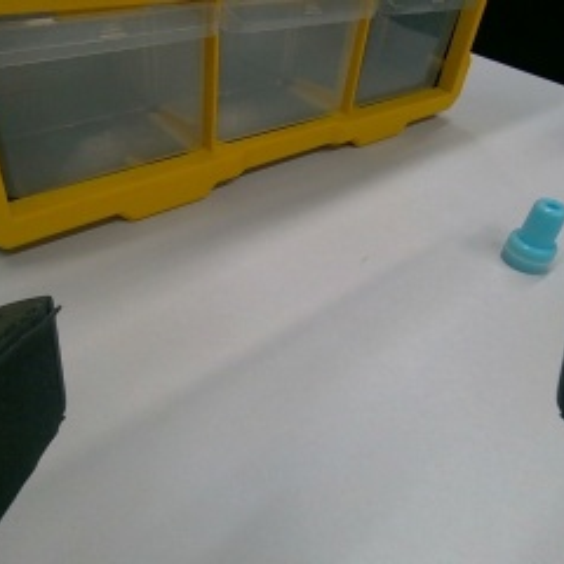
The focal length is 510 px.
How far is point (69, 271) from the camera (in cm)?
24.9
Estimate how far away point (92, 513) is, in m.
0.16
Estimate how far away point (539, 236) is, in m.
0.27
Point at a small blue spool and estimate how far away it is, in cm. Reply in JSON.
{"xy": [532, 243], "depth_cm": 27.7}
